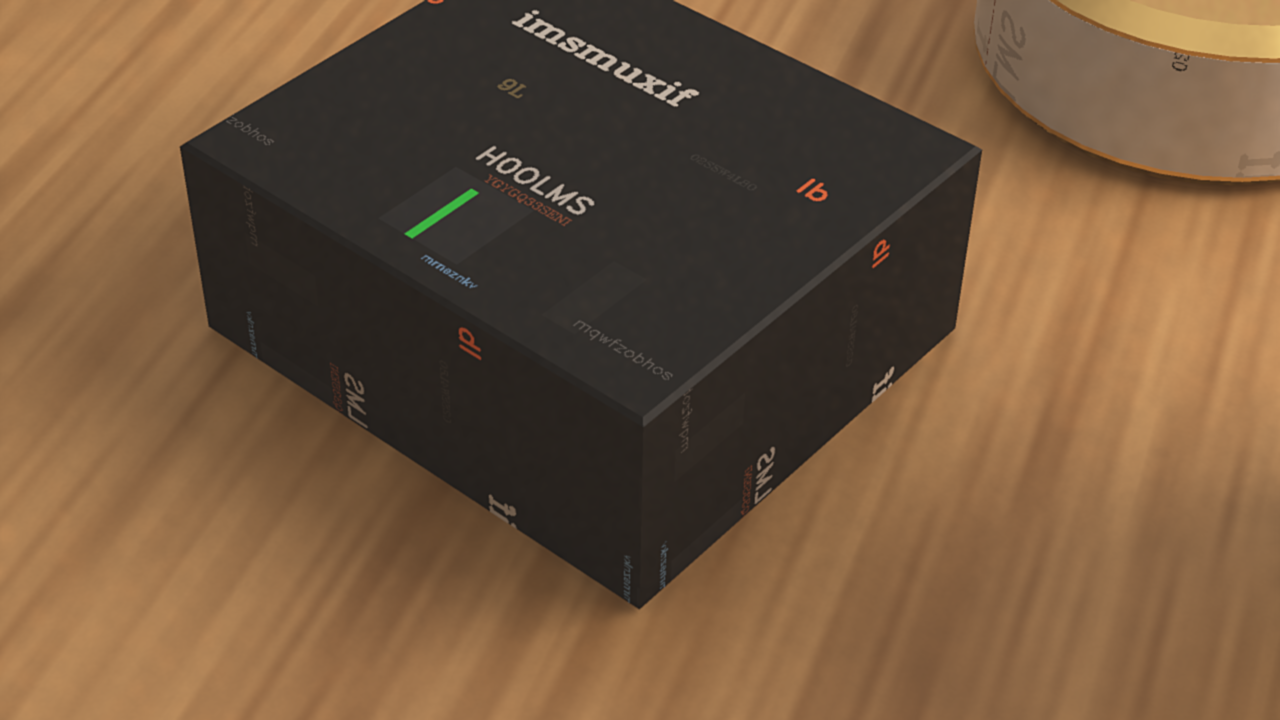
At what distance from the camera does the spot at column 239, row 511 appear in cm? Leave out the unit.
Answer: 33.7
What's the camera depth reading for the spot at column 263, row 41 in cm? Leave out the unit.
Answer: 43.0
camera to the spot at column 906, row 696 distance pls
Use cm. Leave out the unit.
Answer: 31.3
